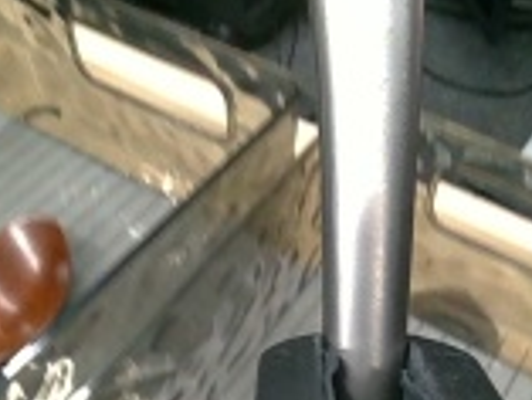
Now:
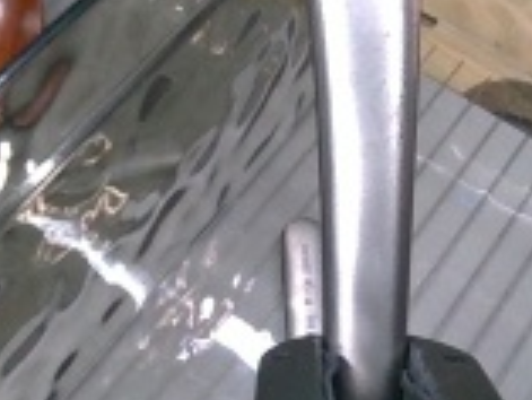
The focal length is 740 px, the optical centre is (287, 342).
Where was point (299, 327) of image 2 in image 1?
out of view
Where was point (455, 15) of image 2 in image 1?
hidden
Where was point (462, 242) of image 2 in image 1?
out of view
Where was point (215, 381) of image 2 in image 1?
out of view
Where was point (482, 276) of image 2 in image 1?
out of view
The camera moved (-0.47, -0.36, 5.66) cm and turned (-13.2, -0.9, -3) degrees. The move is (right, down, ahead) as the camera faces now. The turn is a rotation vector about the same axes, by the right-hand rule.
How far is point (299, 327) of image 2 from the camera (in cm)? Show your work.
Same point in image 1: out of view, so can't triangulate
Depth by eye ≈ 19.7 cm
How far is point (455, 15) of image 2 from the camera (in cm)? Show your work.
Same point in image 1: hidden, so can't triangulate
Depth by eye ≈ 22.3 cm
